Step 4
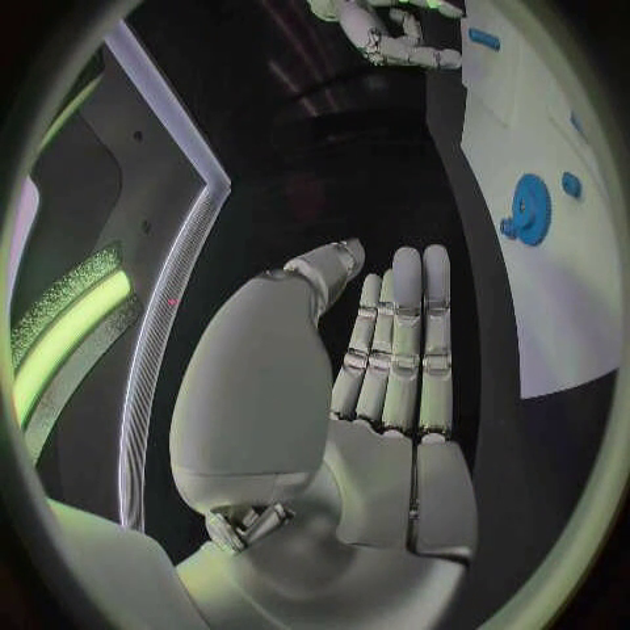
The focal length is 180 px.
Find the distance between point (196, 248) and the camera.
47.0 in
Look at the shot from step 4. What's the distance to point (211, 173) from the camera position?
48.2 in
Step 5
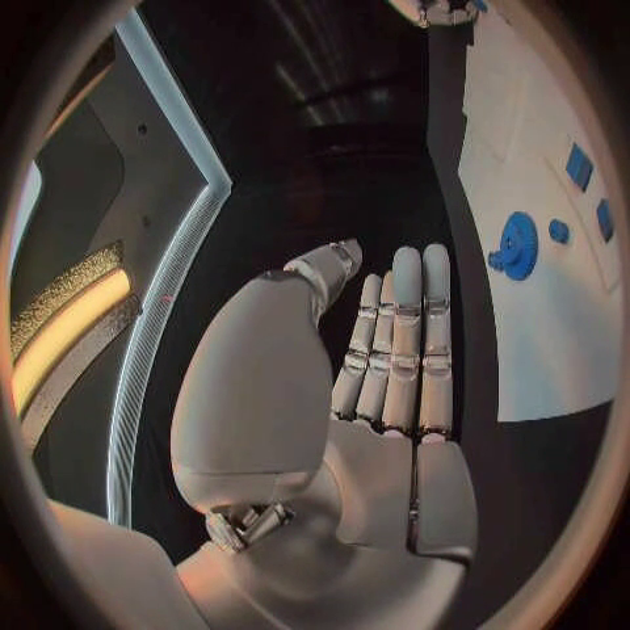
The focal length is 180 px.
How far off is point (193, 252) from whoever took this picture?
46.7 in
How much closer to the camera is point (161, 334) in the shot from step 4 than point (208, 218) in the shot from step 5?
9.8 in
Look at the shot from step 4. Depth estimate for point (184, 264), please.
44.4 in
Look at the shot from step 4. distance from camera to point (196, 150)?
42.1 in
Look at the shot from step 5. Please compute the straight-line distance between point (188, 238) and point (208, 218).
8.7 in
